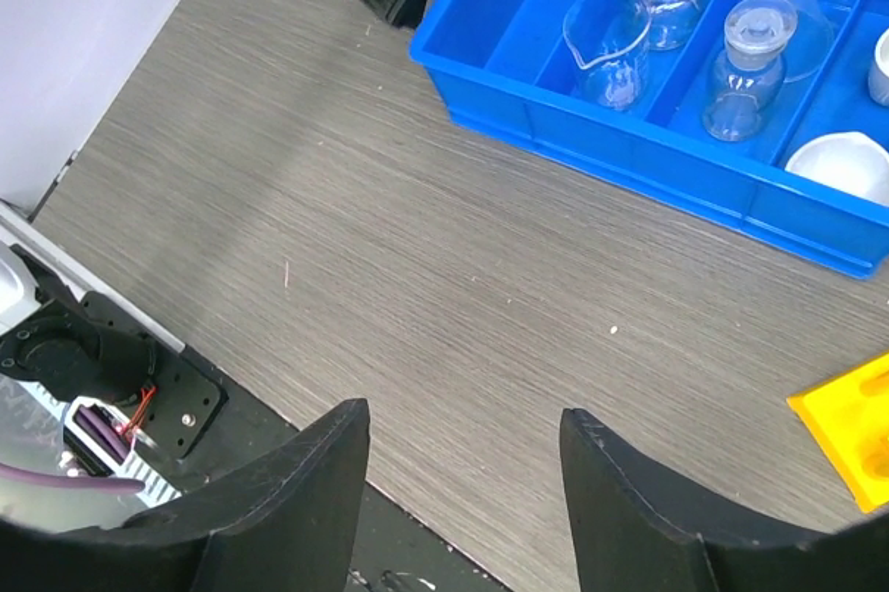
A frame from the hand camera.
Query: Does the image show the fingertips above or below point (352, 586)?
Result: above
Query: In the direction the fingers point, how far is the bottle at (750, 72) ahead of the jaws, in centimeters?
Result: 27.3 centimeters
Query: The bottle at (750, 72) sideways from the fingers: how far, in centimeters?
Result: right 17.1 centimeters
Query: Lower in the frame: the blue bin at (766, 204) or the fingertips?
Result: the fingertips
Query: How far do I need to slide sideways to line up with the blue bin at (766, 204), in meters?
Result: right 0.183 meters
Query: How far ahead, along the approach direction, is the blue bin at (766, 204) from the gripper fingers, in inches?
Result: 8.4 inches
